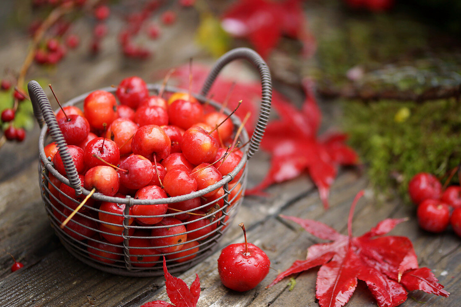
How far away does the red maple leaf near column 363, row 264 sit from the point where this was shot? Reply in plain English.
Looks like 26.7 centimetres.
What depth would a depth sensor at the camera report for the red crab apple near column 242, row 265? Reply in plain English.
Looks like 24.4 centimetres.
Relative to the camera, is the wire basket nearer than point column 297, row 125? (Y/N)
Y.
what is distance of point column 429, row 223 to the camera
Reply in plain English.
Around 29.4 centimetres.
